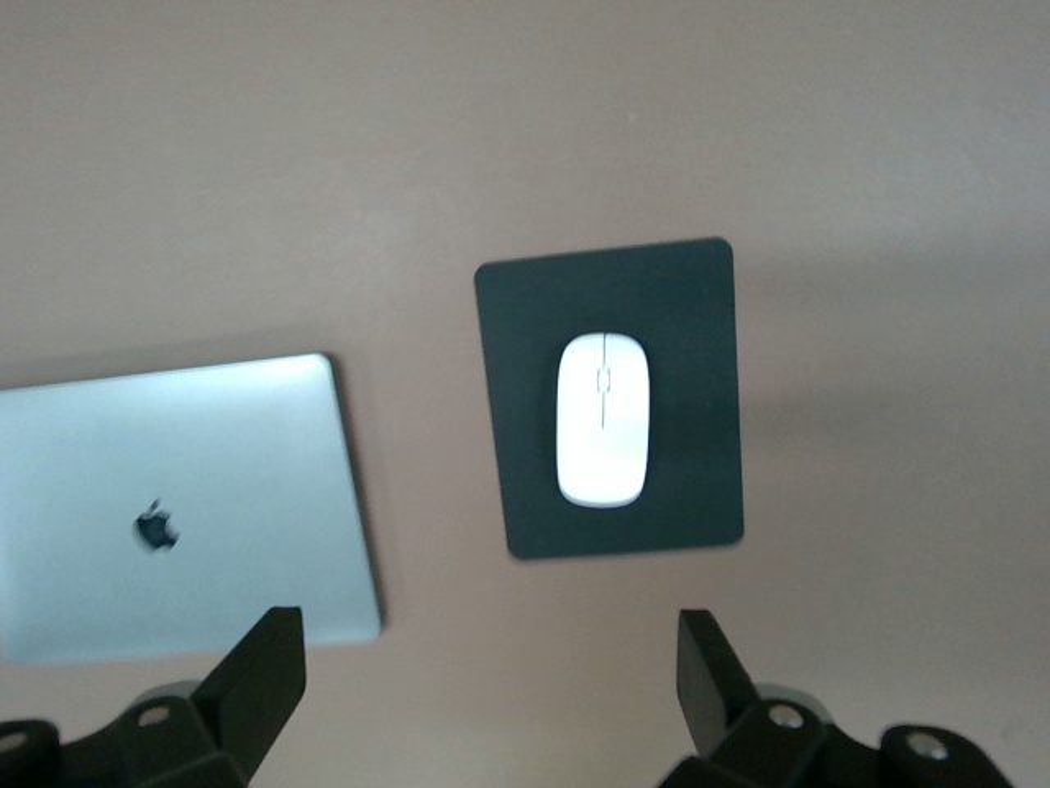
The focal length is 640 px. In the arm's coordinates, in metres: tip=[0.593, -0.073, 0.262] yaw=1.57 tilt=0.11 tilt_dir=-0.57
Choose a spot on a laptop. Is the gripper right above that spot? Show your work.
Laptop: pixel (164, 493)
Where the gripper would land: (539, 419)
Offset right in the picture ≈ -0.267 m
Offset up in the picture ≈ -0.049 m
Picture right, in the arm's axes = (cos(yaw), sin(yaw)) = (cos(1.57), sin(1.57)) = (0.001, 1.000)
Picture up, in the arm's axes = (-sin(yaw), cos(yaw)) = (-1.000, 0.001)
Move = offset right · picture right + offset up · picture up = -0.267 · (0.001, 1.000) + (-0.049) · (-1.000, 0.001) = (0.049, -0.267) m
Target = tip + move = (0.593, -0.073) + (0.049, -0.267) = (0.642, -0.340) m
Length of the move = √(0.049² + (-0.267)²) = 0.271 m
Lined up (within 0.02 m)? 0.271 ≥ 0.02, so no
